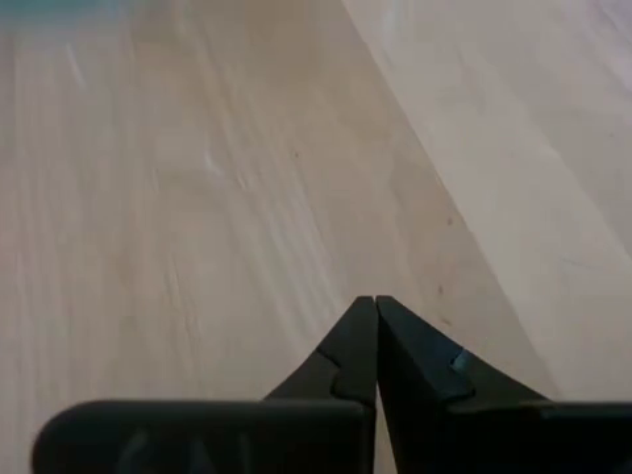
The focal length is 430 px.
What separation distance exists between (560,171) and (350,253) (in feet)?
0.28

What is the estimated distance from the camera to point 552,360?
0.390 ft

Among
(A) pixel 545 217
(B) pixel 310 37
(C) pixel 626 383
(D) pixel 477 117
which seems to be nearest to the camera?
(C) pixel 626 383

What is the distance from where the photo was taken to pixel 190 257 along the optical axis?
0.442 feet

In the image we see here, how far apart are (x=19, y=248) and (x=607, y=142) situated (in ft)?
0.69

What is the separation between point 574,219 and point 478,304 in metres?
0.05

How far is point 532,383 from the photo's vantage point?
116mm

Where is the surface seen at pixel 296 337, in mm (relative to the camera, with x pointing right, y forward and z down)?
(-5, 123, 29)

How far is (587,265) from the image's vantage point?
133mm

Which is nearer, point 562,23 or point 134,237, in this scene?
point 134,237

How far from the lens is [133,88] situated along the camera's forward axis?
169 millimetres

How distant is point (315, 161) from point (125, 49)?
3.88 inches

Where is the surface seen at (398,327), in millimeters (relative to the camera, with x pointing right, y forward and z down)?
(16, 84, 18)

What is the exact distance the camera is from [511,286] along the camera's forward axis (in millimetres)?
130

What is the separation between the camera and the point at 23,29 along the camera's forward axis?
0.608 ft

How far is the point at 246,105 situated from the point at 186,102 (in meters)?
0.02

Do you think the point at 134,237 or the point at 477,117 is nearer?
the point at 134,237

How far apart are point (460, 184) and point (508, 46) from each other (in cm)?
8.0

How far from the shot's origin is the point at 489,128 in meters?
0.16

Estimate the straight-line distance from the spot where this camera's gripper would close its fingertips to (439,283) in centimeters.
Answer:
3.2

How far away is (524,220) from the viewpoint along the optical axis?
14.0 cm

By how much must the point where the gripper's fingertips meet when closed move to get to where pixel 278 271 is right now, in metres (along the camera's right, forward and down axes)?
(-0.026, 0.024, -0.008)

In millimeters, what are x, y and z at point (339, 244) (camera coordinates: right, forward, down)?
(8, 137, 2)

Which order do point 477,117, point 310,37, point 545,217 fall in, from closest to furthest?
point 545,217 < point 477,117 < point 310,37

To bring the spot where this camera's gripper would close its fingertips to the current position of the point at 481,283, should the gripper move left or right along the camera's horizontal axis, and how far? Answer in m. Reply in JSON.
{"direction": "right", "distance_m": 0.037}

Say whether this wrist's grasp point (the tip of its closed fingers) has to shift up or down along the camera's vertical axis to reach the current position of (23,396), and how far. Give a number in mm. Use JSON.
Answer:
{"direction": "down", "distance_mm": 24}

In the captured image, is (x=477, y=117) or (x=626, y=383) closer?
(x=626, y=383)
